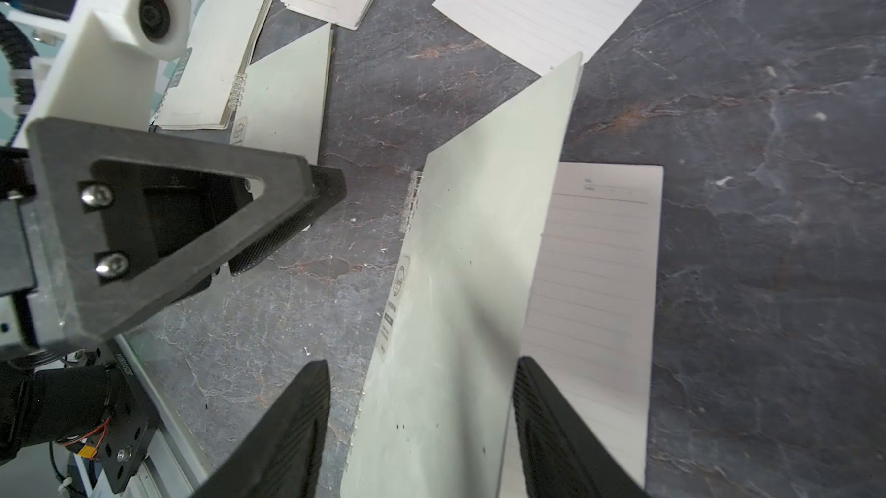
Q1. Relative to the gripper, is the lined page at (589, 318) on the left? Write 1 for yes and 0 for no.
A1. 0

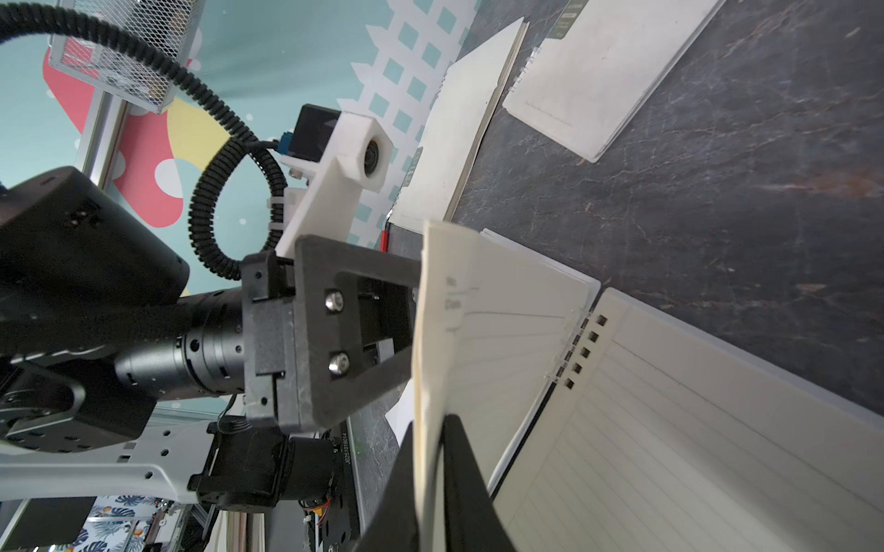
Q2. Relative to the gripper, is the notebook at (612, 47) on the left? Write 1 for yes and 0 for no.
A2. 0

